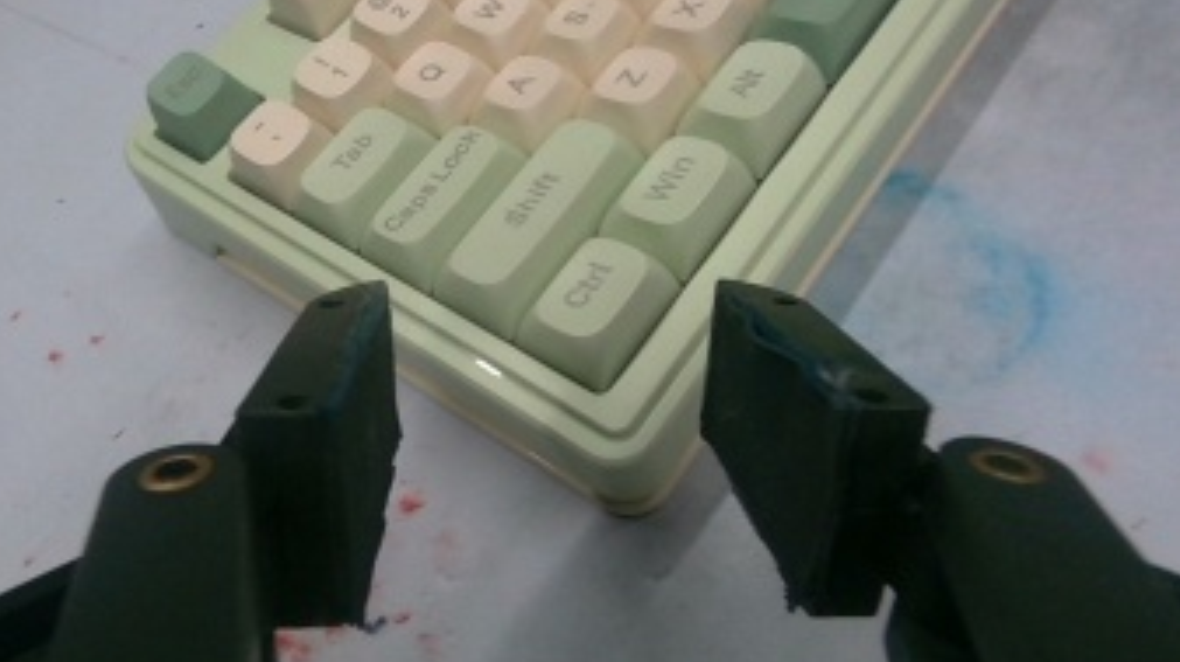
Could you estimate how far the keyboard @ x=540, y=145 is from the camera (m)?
The keyboard @ x=540, y=145 sits about 0.139 m away.
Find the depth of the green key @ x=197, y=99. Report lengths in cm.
Estimated at 15.7 cm.
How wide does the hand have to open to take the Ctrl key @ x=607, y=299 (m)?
roughly 0.017 m
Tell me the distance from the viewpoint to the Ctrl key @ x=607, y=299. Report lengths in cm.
I'd estimate 11.7 cm.
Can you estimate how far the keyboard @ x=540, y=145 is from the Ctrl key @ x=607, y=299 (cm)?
3.9 cm or so.
